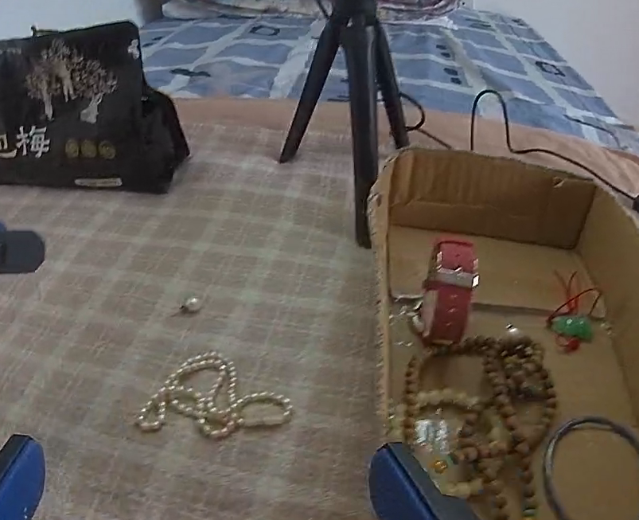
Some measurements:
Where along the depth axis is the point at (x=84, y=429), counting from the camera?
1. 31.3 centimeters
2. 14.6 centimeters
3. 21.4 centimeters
3
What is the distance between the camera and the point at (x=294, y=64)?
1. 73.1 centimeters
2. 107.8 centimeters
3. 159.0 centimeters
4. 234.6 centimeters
1
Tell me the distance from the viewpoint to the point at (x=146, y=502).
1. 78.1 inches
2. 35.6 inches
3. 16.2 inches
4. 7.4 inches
4
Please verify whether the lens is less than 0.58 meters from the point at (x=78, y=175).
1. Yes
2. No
1
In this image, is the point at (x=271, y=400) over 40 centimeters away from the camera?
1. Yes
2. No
2
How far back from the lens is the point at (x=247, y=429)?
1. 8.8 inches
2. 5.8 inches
1
